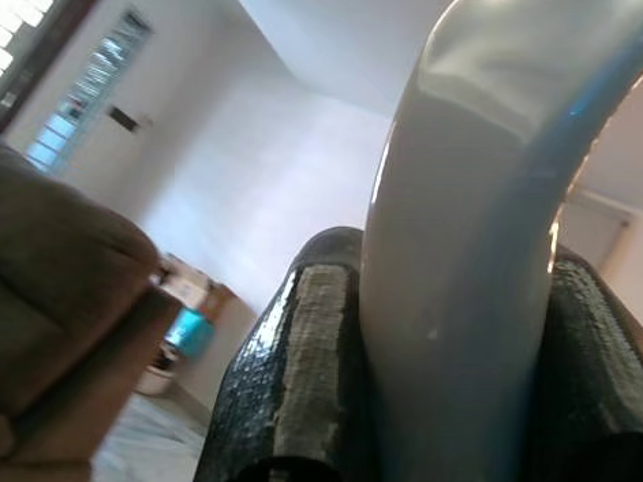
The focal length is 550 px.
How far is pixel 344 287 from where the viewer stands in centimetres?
7.0

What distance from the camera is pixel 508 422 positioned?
6.2 centimetres

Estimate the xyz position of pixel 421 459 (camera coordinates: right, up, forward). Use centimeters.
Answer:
(1.2, -2.6, 6.4)

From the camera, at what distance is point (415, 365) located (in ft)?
0.20

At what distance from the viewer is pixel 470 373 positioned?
0.06 meters

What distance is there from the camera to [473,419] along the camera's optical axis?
62 mm

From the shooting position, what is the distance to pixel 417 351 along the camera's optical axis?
6.2 cm

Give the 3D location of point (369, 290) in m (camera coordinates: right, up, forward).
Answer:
(0.006, -0.006, 0.065)

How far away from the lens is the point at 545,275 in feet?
0.19

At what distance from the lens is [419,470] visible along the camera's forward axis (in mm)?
64
